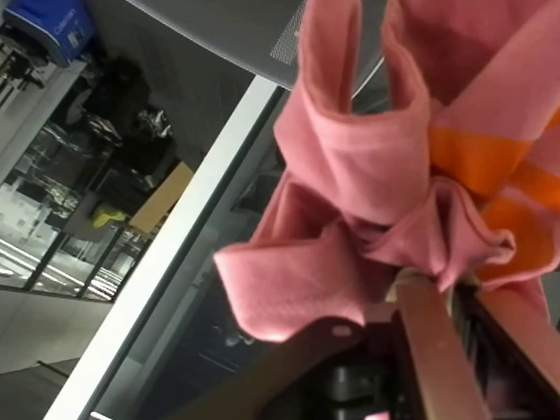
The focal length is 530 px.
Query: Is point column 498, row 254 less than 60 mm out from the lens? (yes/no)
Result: no
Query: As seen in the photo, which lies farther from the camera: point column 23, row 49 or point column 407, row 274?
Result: point column 23, row 49
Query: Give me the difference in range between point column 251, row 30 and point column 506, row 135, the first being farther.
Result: 657 mm
